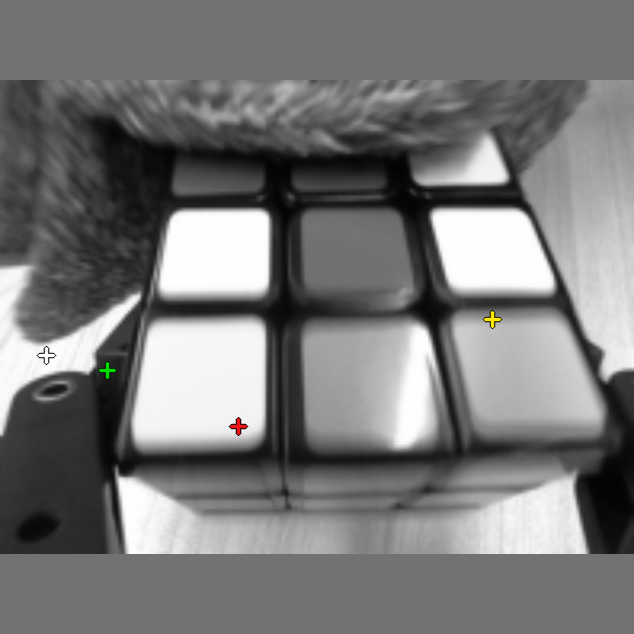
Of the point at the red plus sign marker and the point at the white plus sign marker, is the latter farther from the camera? yes
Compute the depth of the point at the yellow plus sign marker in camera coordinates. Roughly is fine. 7 cm
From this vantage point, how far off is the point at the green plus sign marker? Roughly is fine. 8 cm
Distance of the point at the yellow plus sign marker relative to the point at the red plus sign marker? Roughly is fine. 4 cm
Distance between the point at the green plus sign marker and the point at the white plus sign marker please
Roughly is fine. 14 cm
